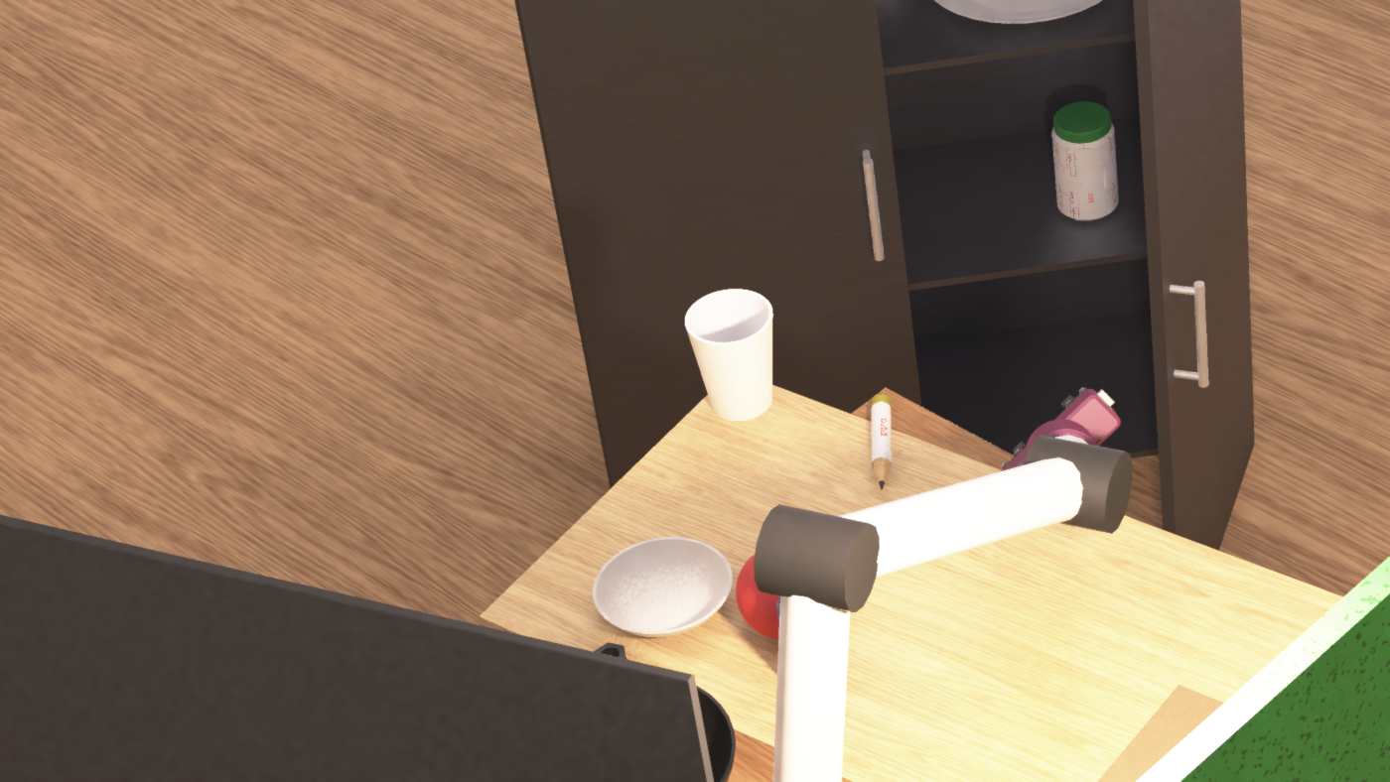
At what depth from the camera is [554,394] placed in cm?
421.6

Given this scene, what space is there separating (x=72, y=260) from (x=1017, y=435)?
4.504 ft

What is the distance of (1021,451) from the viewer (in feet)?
9.127

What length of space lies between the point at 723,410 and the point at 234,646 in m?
0.896

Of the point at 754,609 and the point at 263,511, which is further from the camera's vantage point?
the point at 263,511

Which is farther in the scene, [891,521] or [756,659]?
[756,659]

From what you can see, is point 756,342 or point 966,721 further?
point 756,342

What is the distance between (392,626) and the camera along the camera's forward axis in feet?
6.877

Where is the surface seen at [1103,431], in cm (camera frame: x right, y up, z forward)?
(33.1, -3.3, 271.1)

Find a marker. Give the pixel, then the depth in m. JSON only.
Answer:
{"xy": [881, 437], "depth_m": 2.938}

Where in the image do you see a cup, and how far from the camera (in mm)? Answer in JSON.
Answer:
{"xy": [734, 350], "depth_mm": 2942}

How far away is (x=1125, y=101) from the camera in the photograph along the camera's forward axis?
397.4cm

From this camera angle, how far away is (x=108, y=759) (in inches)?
91.91

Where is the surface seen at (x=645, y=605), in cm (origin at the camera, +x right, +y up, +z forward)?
(-4.2, -18.2, 283.1)

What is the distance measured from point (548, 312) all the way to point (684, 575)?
1.529 meters

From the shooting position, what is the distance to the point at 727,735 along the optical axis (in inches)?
104.03

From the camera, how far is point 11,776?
7.887ft

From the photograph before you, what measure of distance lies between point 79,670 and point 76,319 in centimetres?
224.8

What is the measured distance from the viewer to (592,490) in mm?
4065
